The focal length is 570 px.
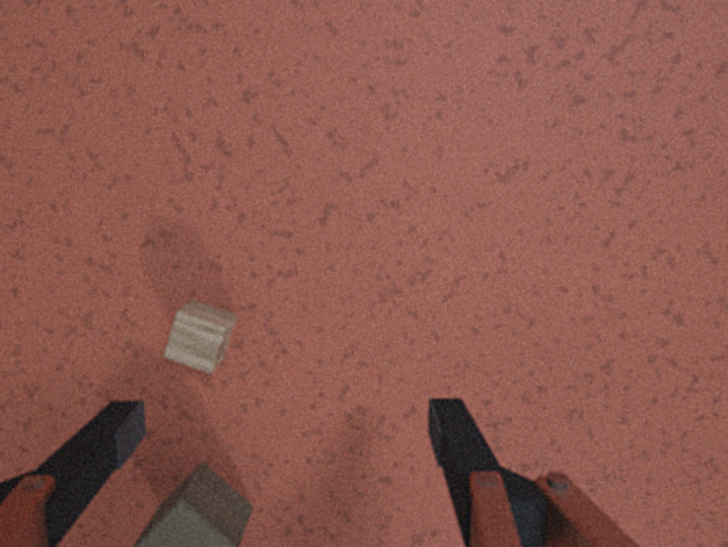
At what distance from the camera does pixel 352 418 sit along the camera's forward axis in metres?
0.25

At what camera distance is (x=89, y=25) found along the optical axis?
0.733 feet

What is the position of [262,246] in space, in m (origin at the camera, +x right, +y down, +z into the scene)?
(-0.043, -0.011, 0.238)

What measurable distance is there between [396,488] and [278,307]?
9.7 cm

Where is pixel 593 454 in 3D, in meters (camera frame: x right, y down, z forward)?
(0.099, 0.078, 0.251)

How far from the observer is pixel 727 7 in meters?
0.22

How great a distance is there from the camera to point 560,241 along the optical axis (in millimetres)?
235

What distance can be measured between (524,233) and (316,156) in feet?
0.30

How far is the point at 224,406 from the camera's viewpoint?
25.1 cm

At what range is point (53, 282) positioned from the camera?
24.3 centimetres

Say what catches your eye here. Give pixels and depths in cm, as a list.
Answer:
- block (200, 336): 22.4 cm
- cube (195, 529): 22.7 cm

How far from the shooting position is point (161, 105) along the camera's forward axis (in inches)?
9.00

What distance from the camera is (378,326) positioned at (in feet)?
0.80
